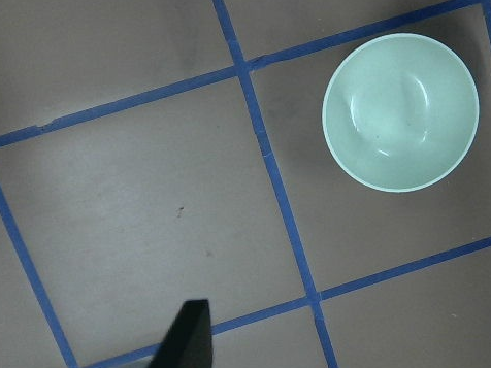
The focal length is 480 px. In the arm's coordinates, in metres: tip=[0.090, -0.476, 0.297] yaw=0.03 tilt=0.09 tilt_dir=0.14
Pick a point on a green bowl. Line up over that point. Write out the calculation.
Green bowl: at (401, 98)
Where the gripper would land: (303, 163)
Gap right in the picture: about 0.093 m
Gap up in the picture: about 0.060 m
Picture right, in the arm's axes = (cos(yaw), sin(yaw)) = (cos(0.03), sin(0.03)) = (1.000, 0.030)
Picture up, in the arm's axes = (-sin(yaw), cos(yaw)) = (-0.030, 1.000)
Move = gap right * picture right + gap up * picture up = 0.093 * (1.000, 0.030) + 0.060 * (-0.030, 1.000) = (0.091, 0.063) m
New position = tip + move = (0.090, -0.476) + (0.091, 0.063) = (0.181, -0.413) m
Length of the move = sqrt(0.091^2 + 0.063^2) = 0.111 m
Lined up before moving (within 0.02 m)? 0.111 >= 0.02, so no
